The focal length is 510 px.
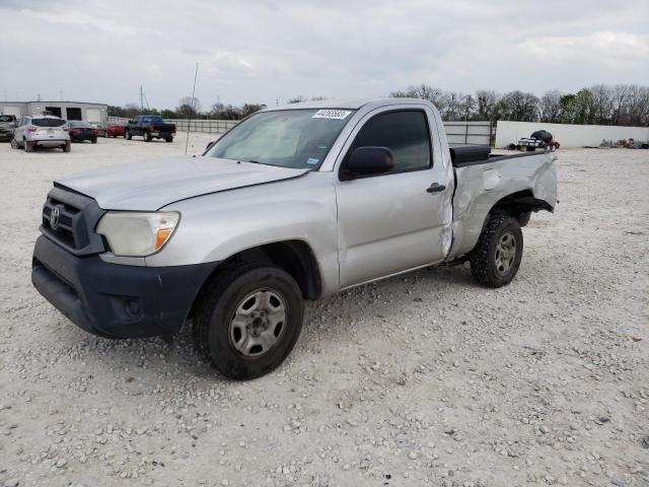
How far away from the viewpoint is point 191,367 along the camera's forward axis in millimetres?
3500

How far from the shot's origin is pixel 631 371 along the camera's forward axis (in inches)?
141

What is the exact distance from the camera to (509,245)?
5.21 metres

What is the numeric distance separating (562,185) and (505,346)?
11.6m

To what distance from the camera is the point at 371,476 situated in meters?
2.52

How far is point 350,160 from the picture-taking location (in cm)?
350

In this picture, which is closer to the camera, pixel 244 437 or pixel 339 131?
pixel 244 437

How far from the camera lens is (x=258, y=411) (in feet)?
9.98

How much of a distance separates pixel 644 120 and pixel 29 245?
6665cm

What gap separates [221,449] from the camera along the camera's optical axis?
2.70m

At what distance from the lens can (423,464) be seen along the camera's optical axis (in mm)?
2605

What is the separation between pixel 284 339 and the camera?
3.40 metres

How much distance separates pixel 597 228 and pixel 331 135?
242 inches

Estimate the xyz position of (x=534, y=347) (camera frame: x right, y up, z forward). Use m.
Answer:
(1.62, -0.80, 3.92)

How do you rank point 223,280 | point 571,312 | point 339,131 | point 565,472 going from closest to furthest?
point 565,472, point 223,280, point 339,131, point 571,312

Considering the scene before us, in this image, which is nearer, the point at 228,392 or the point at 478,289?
the point at 228,392

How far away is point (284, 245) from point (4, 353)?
2.16 metres

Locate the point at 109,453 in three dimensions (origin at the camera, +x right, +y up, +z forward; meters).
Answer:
(-1.12, -1.09, 2.64)

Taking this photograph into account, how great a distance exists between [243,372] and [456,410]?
4.38ft

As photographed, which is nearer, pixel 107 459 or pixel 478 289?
pixel 107 459

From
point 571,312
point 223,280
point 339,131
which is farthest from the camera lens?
point 571,312

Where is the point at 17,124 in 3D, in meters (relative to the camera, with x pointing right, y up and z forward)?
(-14.73, 5.72, 24.45)

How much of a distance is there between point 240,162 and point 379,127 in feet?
3.64
